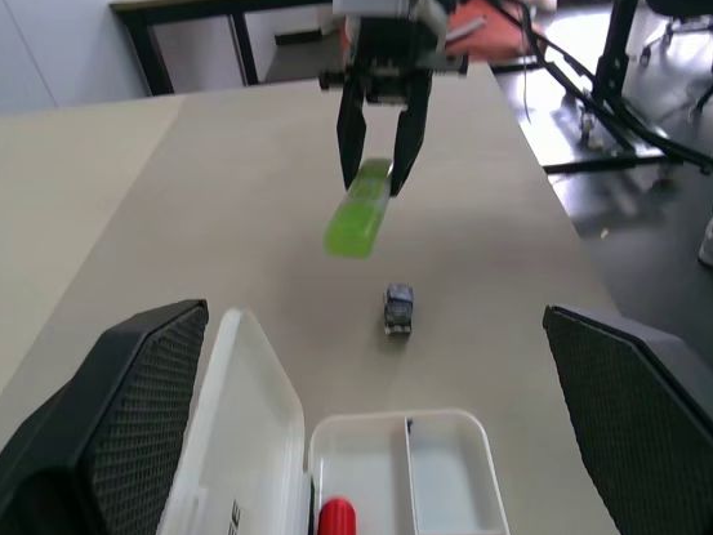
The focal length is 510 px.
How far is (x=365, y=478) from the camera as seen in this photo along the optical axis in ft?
0.718

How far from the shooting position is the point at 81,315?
32.8 centimetres

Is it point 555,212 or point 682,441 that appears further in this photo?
point 555,212

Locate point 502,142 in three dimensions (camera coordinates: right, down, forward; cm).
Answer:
(12.8, -11.0, 45.1)

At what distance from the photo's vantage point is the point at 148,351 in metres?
0.071

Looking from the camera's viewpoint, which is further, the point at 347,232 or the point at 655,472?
the point at 347,232

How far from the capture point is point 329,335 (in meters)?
0.290

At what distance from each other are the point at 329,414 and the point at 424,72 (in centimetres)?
20.3

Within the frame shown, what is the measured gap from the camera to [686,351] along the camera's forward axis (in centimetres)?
7.2

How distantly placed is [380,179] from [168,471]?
0.253 m

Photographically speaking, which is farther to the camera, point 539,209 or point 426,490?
point 539,209

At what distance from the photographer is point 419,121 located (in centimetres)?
31.0

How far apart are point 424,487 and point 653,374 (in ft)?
0.538

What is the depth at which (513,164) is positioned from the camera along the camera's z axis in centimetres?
42.1

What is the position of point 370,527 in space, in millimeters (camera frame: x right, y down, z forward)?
(6, 107, 203)

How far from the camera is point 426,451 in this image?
22.4cm

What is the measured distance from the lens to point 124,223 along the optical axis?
0.412 metres

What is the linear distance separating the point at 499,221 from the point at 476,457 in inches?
7.39

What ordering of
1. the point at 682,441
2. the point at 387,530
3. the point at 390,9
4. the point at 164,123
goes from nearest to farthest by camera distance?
1. the point at 682,441
2. the point at 387,530
3. the point at 390,9
4. the point at 164,123

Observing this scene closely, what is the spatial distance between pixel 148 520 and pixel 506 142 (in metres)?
0.438

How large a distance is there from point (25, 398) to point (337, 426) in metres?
0.184

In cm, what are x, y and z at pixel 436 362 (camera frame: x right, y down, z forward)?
(4.2, 5.1, 26.8)

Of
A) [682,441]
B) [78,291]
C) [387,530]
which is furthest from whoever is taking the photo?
[78,291]
